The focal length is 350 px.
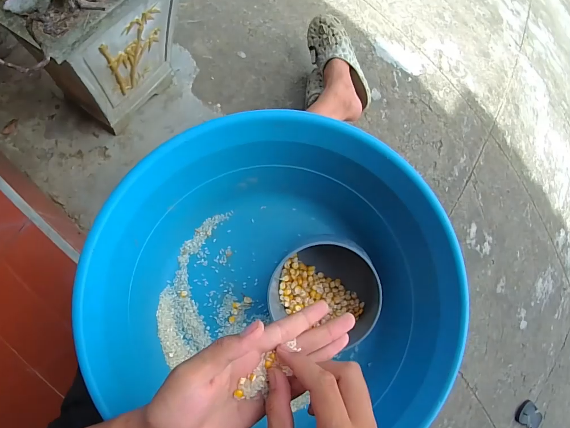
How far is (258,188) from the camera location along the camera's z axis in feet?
1.416

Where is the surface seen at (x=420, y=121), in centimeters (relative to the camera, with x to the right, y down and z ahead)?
(45.8, -31.1, 106.8)

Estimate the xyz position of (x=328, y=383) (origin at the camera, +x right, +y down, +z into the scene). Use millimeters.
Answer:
(35, 116, 225)

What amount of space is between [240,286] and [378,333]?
0.187 m

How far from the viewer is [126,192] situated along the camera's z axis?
0.982 ft

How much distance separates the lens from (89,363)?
0.876ft

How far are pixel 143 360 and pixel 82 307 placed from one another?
0.112 metres

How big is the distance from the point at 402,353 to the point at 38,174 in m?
0.880

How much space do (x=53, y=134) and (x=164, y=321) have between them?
672mm

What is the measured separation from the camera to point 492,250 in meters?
1.098

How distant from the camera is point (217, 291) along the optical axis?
42.0 centimetres

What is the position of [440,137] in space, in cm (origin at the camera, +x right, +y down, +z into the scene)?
(53.1, -26.9, 108.1)

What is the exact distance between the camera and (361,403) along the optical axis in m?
0.228

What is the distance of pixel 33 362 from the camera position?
43.4 centimetres

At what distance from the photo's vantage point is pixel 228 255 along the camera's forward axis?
431 millimetres

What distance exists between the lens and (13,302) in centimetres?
44.0
